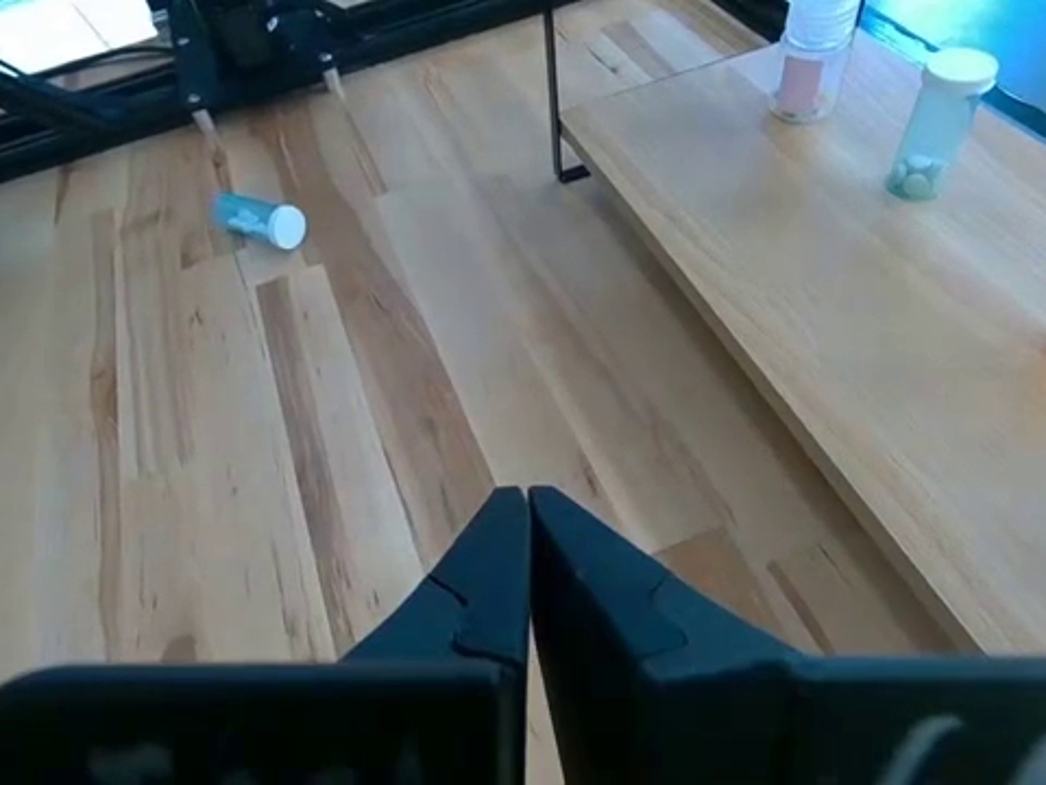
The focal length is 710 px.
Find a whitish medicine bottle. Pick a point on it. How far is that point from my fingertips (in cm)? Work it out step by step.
Where the fingertips would meet: pixel (534, 513), depth ≈ 10.9 cm
Whitish medicine bottle: pixel (813, 105), depth ≈ 37.2 cm
Forward = object depth − fingertip depth = 37.2 − 10.9 = 26.3 cm
Right of the fingertips ≈ 17.4 cm
Down from the fingertips ≈ -17.1 cm
Straight-line distance = √(forward² + right² + down²) = √(26.3² + 17.4² + (-17.1)²) = 35.9 cm
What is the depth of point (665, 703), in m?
0.05
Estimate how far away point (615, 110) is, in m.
0.42
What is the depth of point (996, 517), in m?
0.24
